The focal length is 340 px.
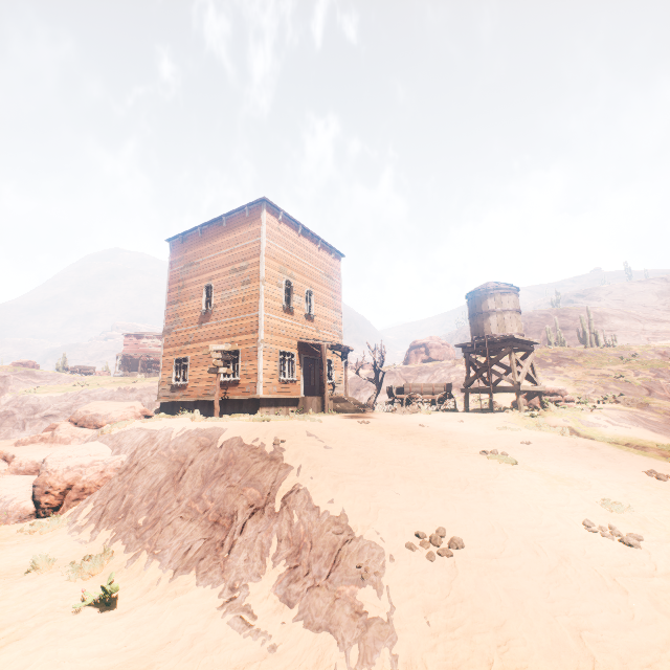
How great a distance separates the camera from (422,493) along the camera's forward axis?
648cm

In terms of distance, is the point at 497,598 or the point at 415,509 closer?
the point at 497,598

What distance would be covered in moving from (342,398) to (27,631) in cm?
1349

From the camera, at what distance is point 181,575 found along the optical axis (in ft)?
18.0

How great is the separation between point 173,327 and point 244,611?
18.2 metres

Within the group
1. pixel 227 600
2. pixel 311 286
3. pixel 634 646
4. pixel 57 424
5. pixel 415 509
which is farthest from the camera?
pixel 311 286

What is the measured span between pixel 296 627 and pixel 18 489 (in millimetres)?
10202

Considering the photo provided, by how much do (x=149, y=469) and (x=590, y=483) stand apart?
35.9 ft

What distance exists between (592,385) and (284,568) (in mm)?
25923

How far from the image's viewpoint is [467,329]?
7231 cm

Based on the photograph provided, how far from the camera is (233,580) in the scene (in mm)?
5027

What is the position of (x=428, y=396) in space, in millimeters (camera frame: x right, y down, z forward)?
(4964, 3245, 17750)

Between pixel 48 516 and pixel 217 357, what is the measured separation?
23.7ft

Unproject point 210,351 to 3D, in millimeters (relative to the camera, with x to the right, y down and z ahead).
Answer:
(-5563, 728, 15023)

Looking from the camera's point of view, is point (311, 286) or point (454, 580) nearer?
point (454, 580)

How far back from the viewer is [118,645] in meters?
4.20

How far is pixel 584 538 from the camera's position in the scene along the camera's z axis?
5.29m

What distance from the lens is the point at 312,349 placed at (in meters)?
19.8

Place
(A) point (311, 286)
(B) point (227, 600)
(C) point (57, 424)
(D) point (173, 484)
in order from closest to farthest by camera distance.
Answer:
(B) point (227, 600) → (D) point (173, 484) → (C) point (57, 424) → (A) point (311, 286)

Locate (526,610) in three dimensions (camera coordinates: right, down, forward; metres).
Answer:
(2.13, 3.08, 3.74)

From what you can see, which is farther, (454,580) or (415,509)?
(415,509)

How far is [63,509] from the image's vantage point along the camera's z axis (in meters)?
9.00

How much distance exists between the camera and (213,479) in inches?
290
